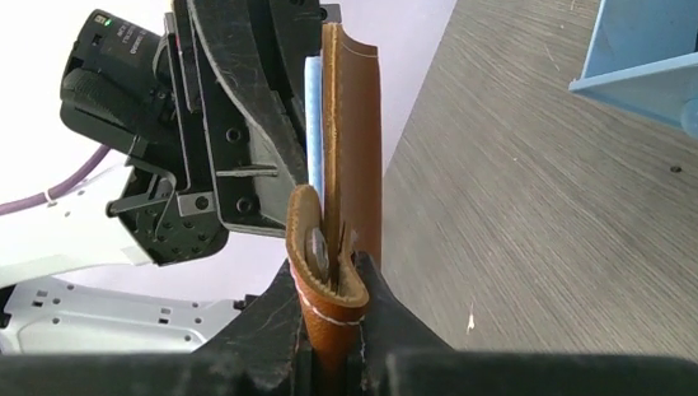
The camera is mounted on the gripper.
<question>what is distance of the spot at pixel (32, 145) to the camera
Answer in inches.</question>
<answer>roughly 27.9in</answer>
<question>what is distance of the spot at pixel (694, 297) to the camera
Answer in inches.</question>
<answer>roughly 9.6in</answer>
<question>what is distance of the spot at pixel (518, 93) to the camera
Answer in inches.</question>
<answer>roughly 17.2in</answer>
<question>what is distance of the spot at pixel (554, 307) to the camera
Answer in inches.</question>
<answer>roughly 12.9in</answer>
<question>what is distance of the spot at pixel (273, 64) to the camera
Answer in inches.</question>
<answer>roughly 8.8in</answer>
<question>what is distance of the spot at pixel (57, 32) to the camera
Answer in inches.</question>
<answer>roughly 25.7in</answer>
